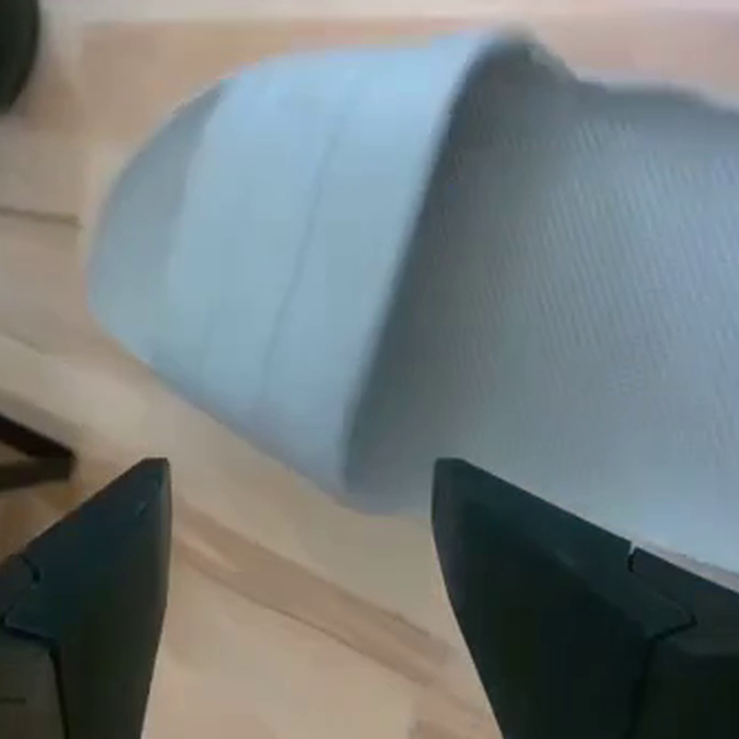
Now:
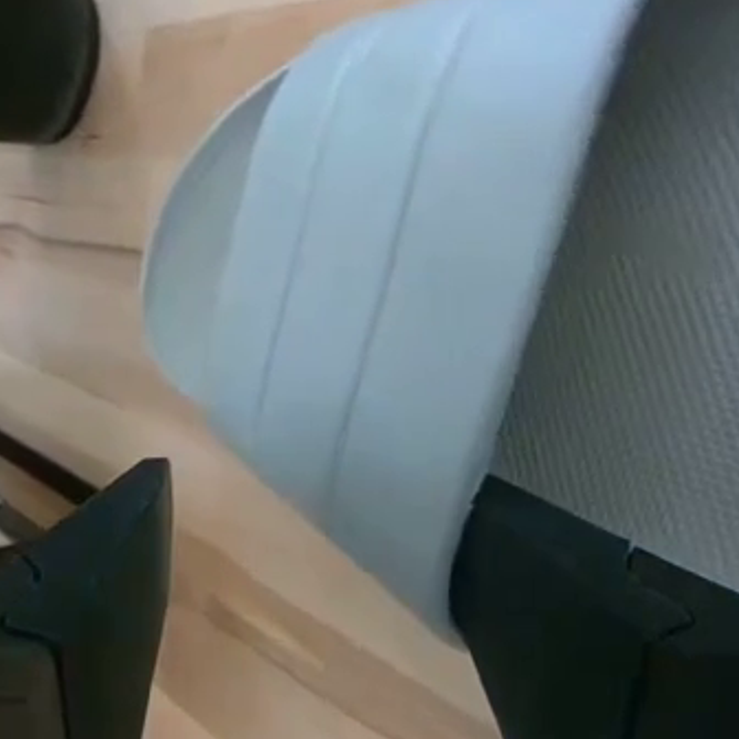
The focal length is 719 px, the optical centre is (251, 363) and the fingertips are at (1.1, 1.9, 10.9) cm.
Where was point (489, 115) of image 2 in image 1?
[371, 150]
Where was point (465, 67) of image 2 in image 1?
[353, 108]
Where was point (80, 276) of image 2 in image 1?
[13, 239]
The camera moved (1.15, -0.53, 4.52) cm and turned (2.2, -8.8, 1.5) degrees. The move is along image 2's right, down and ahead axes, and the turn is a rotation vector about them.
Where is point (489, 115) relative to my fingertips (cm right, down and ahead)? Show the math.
Same point in image 1: (371, 150)
Lens distortion: small
Without the rotation = (371, 150) rotated by (-2.2, 8.8, -1.5) degrees = (481, 168)
Parallax in y = 168 − 115 = 53 px
Pixels from centre = 168 − 363 = -195 px
Depth = (focal length × move down − pixels from centre × move ahead) / parallax = (719 × (-0.53) − (-195) × 4.52) / 53 = (-381.07 − (-881.4)) / 53 = 500.33 / 53 = 9.4 cm
Right of the camera = (x − centre x) × depth / focal length = (489 − 251) × 9.4 / 719 = 3.1 cm
Down from the camera = (y − centre y) × depth / focal length = (115 − 363) × 9.4 / 719 = -3.2 cm
Offset = (right, down, depth) − fingertips = (3.1, -3.2, 9.4) − (1.1, 1.9, 10.9) = (2.0, -5.1, -1.5) cm
Would the fingertips close on that exact spot? no
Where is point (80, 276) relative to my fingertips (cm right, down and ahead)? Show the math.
Same point in image 1: (13, 239)
Lens distortion: small
Without the rotation = (13, 239) rotated by (-2.2, 8.8, -1.5) degrees = (129, 276)
Parallax in x = 129 − 80 = 49 px
Pixels from centre = 129 − 251 = -122 px
Depth = (focal length × move right − pixels from centre × move ahead) / parallax = (719 × 1.15 − (-122) × 4.52) / 49 = (826.85 − (-551.44)) / 49 = 1378.29 / 49 = 28.1 cm
Right of the camera = (x − centre x) × depth / focal length = (80 − 251) × 28.1 / 719 = -6.7 cm
Down from the camera = (y − centre y) × depth / focal length = (276 − 363) × 28.1 / 719 = -3.4 cm
Offset = (right, down, depth) − fingertips = (-6.7, -3.4, 28.1) − (1.1, 1.9, 10.9) = (-7.8, -5.3, 17.2) cm
Would the fingertips close on that exact spot? no
